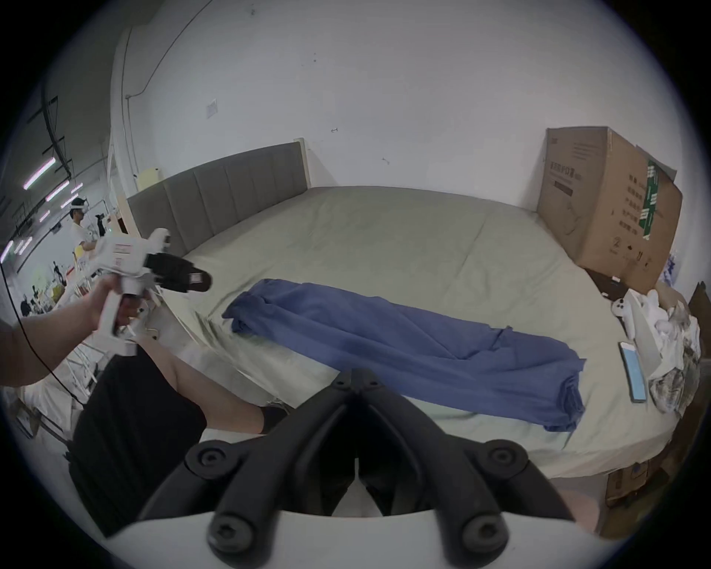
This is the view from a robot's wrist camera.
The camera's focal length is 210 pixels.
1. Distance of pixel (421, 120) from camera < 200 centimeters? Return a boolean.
True
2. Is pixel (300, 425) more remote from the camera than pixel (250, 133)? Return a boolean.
False
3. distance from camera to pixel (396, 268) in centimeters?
49.5 centimeters.
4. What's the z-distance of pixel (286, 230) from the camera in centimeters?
75.1 centimeters.
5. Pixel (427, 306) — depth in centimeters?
38.5 centimeters.
